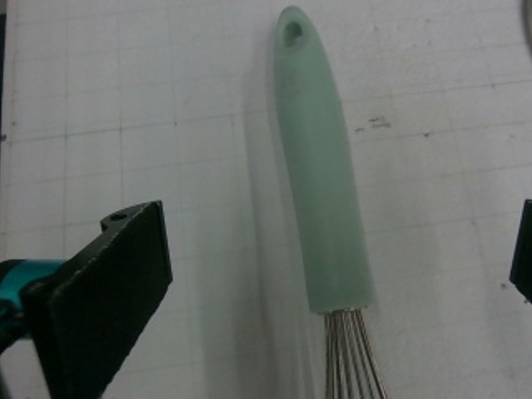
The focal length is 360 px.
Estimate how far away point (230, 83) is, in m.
0.16
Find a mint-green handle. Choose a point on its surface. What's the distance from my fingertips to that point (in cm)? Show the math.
Where the fingertips would meet: at (329, 220), depth ≈ 11.2 cm
Mint-green handle: at (310, 108), depth ≈ 13.5 cm
Ahead = object depth - fingertip depth = 13.5 - 11.2 = 2.3 cm
Right of the fingertips ≈ -0.5 cm
Down from the fingertips ≈ -4.0 cm
Distance = √(ahead² + right² + down²) = √(2.3² + (-0.5)² + (-4.0)²) = 4.6 cm
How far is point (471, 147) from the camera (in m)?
0.16
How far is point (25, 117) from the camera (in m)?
0.16
